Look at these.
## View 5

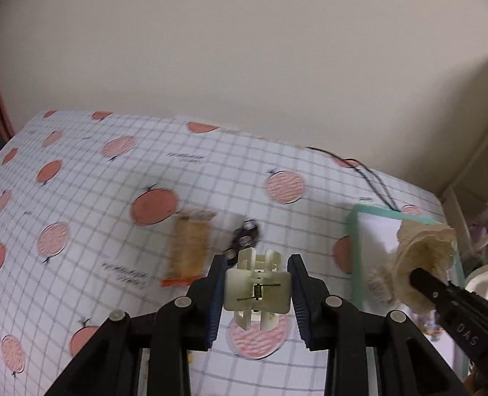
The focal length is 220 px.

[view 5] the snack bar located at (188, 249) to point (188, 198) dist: 96 millimeters
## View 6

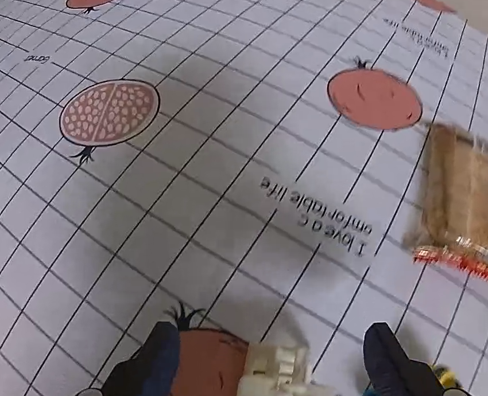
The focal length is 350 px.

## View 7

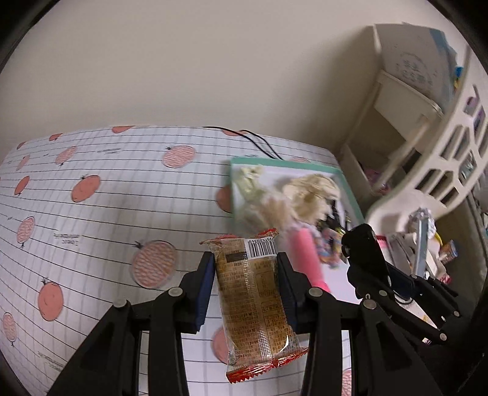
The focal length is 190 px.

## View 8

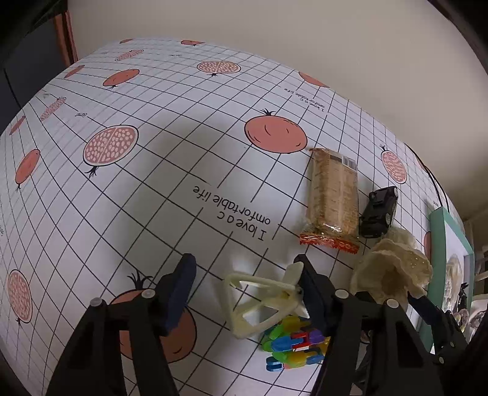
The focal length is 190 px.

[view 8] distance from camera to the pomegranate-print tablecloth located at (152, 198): 139 millimeters
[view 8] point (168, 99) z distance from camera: 191 millimeters
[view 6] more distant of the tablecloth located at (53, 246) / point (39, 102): point (39, 102)
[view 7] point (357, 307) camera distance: 67 millimeters
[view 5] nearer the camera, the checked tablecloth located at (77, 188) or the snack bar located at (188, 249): the snack bar
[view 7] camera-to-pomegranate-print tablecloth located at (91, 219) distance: 230 millimeters
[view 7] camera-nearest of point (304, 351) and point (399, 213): point (304, 351)
